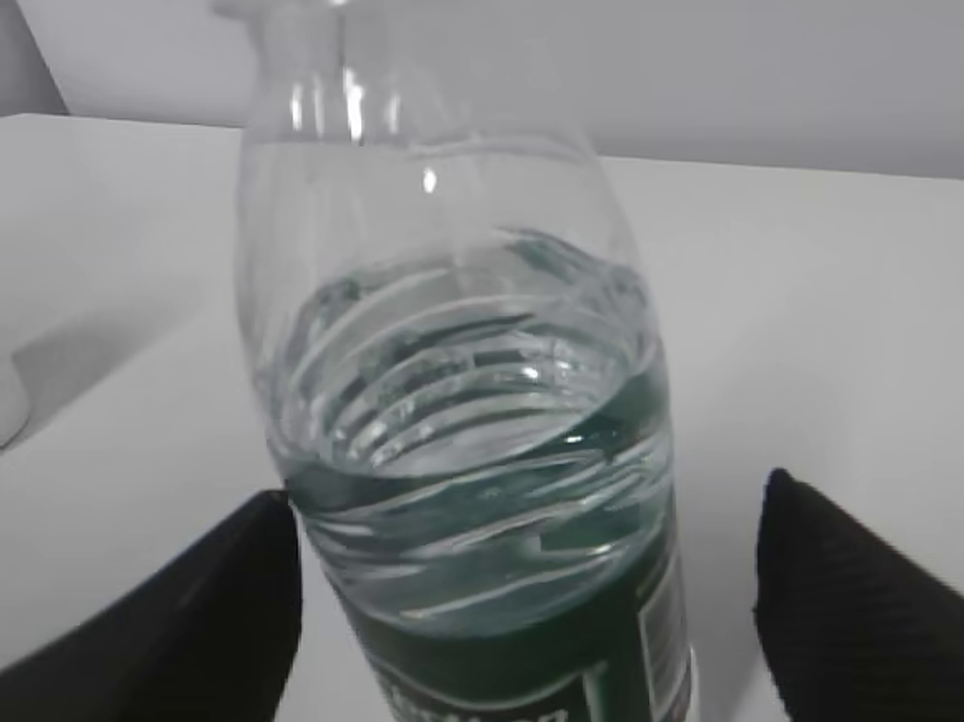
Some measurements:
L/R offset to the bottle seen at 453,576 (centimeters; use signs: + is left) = +1.0
